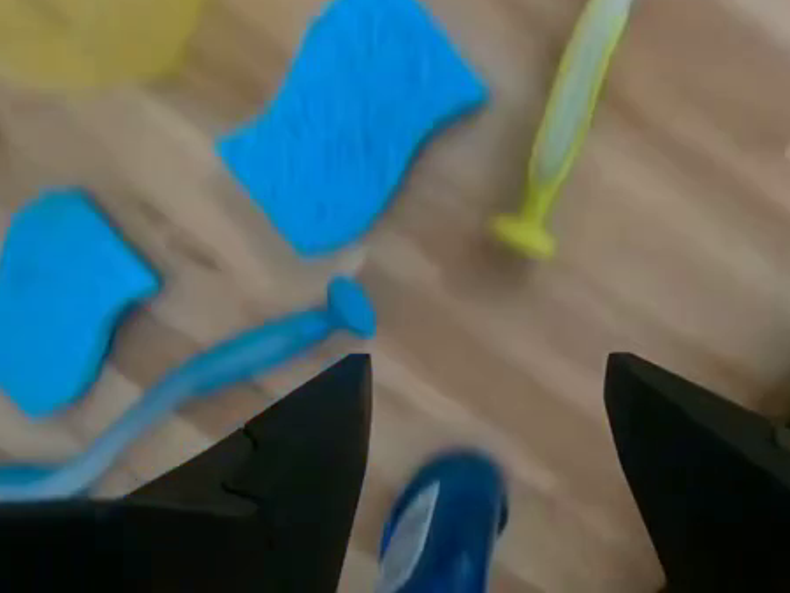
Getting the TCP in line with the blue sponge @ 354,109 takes 4.7 centimeters left and 3.7 centimeters up.
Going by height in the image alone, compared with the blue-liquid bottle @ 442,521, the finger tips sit higher.
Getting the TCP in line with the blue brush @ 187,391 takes 13.7 centimeters left and 9.6 centimeters down.
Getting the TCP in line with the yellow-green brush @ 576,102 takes 4.1 centimeters right and 4.0 centimeters up.
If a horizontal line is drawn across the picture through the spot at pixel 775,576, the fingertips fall above it.
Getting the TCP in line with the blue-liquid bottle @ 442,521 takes 1.1 centimeters left and 11.9 centimeters down.
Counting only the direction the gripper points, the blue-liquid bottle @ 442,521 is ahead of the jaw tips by 8.5 centimeters.
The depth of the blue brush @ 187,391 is 27.9 centimeters.
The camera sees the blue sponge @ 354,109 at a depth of 23.0 centimeters.
